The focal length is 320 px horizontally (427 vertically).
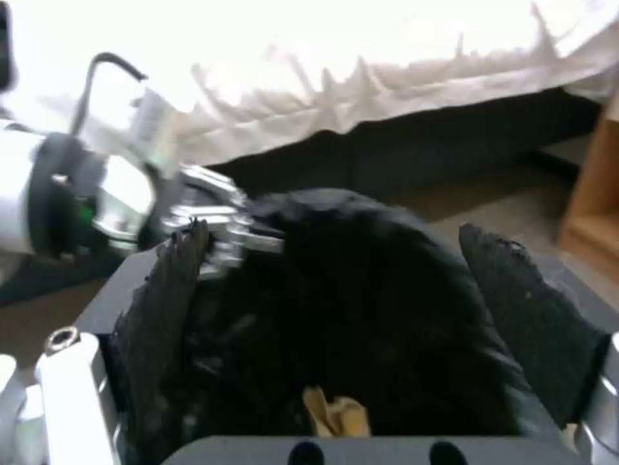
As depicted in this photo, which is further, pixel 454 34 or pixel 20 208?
pixel 454 34

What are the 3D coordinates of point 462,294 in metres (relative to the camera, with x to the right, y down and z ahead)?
(0.095, 0.029, 0.197)

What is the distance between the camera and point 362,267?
0.24 metres

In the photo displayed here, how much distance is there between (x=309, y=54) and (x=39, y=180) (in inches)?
13.39

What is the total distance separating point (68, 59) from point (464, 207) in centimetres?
103.0

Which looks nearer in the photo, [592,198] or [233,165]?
[233,165]

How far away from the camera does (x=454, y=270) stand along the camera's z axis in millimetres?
196

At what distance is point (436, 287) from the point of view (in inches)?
8.20

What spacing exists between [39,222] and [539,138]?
101.5cm

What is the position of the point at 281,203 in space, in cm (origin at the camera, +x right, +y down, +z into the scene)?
(-2.3, -1.7, 23.9)

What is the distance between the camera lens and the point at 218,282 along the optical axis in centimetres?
23.2

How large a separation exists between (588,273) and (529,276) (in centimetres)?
93.9

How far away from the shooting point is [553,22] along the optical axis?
1.857 feet

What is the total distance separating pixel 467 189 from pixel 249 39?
0.95 meters

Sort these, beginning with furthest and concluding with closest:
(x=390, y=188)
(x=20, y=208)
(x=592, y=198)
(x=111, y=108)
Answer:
1. (x=592, y=198)
2. (x=390, y=188)
3. (x=111, y=108)
4. (x=20, y=208)

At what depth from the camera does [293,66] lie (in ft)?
1.44

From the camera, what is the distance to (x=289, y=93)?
1.477ft

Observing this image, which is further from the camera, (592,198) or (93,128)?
(592,198)

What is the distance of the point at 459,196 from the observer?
42.09 inches

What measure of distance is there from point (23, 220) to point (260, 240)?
0.15 metres

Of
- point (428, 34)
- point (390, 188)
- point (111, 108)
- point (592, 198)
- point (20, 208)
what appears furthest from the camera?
point (592, 198)

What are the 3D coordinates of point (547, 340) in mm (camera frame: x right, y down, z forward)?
(63, 22, 83)

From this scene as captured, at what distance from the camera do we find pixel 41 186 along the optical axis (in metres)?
0.19
